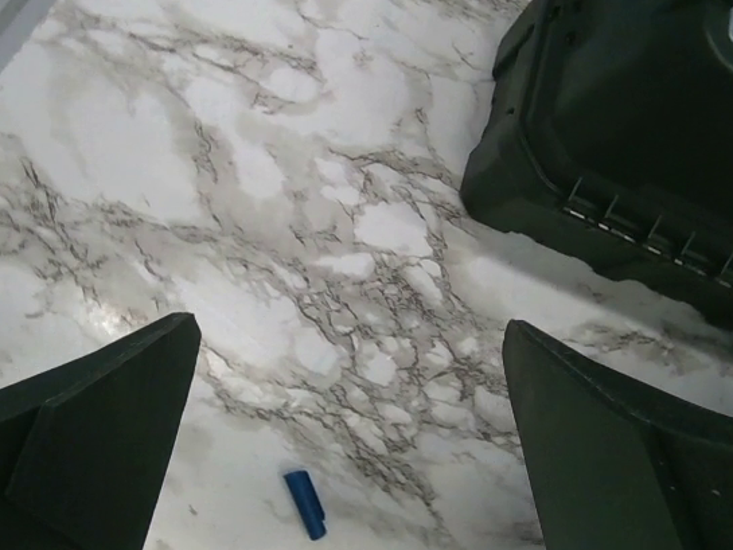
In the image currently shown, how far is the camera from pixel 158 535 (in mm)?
295

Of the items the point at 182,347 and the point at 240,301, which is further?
the point at 240,301

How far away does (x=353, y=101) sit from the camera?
0.39 meters

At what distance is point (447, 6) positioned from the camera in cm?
43.0

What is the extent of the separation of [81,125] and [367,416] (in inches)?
10.17

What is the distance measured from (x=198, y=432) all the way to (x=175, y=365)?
0.640 ft

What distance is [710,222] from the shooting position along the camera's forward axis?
29.2 cm

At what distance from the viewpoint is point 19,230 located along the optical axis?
0.30 m

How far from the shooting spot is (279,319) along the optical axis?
33.9cm

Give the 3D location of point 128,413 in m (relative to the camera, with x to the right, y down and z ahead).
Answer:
(-0.050, 0.029, 0.110)

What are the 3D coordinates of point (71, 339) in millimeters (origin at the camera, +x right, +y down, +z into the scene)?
(-169, 37, 301)

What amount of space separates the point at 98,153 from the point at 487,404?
1.002 feet

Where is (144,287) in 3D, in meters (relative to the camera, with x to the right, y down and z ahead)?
(-0.135, 0.007, 0.318)

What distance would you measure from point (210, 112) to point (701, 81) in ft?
0.92

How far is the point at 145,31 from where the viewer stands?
34.9cm

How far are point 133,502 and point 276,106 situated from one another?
0.30 m

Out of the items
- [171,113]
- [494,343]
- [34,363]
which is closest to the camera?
[34,363]

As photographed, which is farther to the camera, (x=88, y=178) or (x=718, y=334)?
(x=718, y=334)

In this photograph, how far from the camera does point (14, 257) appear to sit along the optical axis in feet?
0.98

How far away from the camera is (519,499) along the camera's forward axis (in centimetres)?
36.4

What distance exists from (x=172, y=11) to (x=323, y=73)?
0.11 m

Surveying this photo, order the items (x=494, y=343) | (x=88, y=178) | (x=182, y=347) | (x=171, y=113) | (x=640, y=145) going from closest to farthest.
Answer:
1. (x=182, y=347)
2. (x=640, y=145)
3. (x=88, y=178)
4. (x=171, y=113)
5. (x=494, y=343)

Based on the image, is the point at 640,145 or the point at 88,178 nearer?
the point at 640,145
